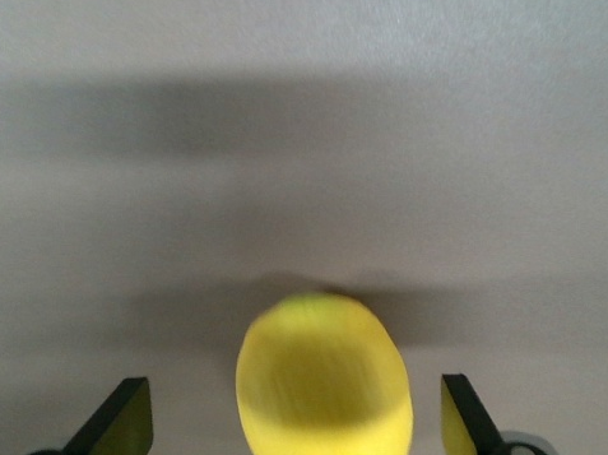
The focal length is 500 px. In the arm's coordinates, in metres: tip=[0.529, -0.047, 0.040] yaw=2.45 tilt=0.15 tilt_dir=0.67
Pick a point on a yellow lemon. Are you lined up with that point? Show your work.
Yellow lemon: pixel (324, 398)
Spot straight below the gripper: (297, 381)
Error right in the image ≈ 0.010 m
Error up in the image ≈ 0.002 m
Image right, in the arm's axes = (cos(yaw), sin(yaw)) = (cos(2.45), sin(2.45)) = (-0.770, 0.638)
Image up, in the arm's axes = (-sin(yaw), cos(yaw)) = (-0.638, -0.770)
Move = error right × image right + error up × image up = 0.010 × (-0.770, 0.638) + 0.002 × (-0.638, -0.770) = (-0.009, 0.005) m
Target = tip + move = (0.529, -0.047) + (-0.009, 0.005) = (0.520, -0.042) m
Distance to move = √((-0.009)² + 0.005²) = 0.010 m
Lined up (within 0.02 m)? 0.010 < 0.02, so yes
